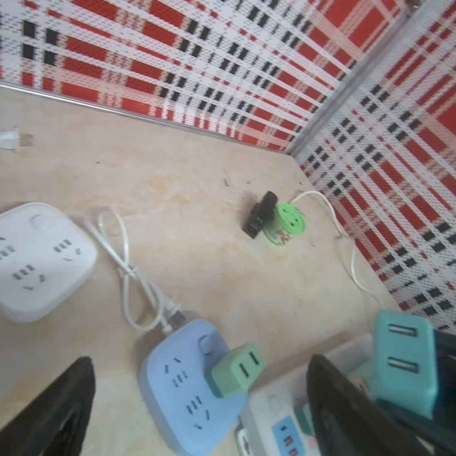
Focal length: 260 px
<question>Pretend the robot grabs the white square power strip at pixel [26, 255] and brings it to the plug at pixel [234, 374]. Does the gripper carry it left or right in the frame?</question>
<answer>right</answer>
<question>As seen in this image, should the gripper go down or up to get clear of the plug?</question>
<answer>up</answer>
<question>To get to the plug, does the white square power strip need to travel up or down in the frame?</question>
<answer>down</answer>
